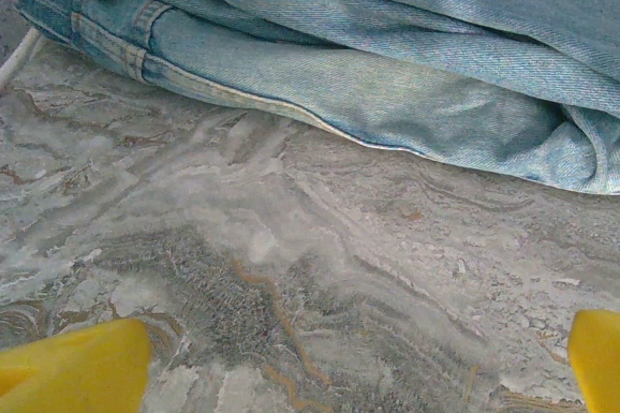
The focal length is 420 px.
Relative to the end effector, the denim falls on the right.
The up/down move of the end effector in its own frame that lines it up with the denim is 4.6 centimetres up.
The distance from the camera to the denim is 17.3 centimetres.
